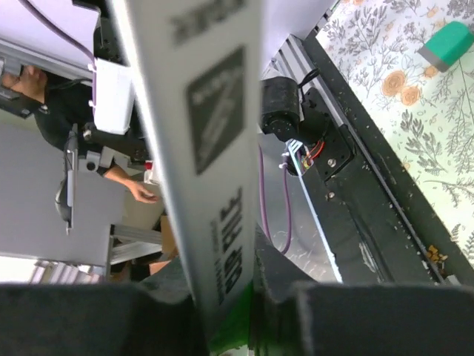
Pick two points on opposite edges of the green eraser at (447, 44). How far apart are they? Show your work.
True size ≈ 4.3 cm
Edges: (436, 33), (460, 56)
Size in pixels = √((460 − 436)² + (56 − 33)²) = 33 px
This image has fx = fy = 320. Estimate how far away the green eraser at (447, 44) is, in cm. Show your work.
Distance from the camera = focal length × true size / size in pixels = 320 × 4.3 / 33 = 41.7 cm
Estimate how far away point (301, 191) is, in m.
0.598
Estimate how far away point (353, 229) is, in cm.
47.5
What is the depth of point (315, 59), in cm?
67.9
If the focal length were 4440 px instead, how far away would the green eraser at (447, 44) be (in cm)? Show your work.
Distance from the camera = focal length × true size / size in pixels = 4440 × 4.3 / 33 = 578.5 cm
